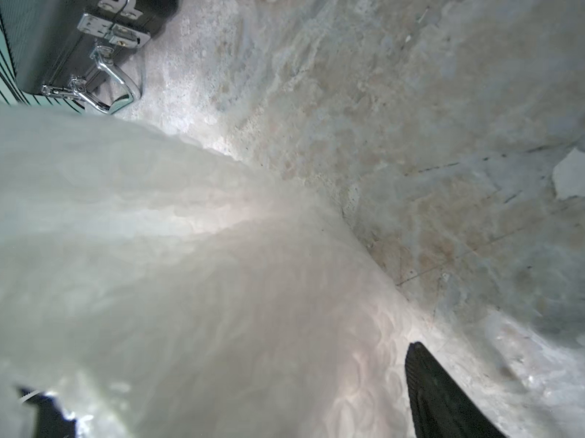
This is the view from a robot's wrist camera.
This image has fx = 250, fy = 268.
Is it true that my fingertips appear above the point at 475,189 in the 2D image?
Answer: no
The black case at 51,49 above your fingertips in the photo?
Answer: yes
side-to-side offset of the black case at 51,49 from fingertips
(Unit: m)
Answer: left 0.252 m
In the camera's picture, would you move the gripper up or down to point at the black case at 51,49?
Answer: up
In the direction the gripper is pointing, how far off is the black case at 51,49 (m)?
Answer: 0.197 m
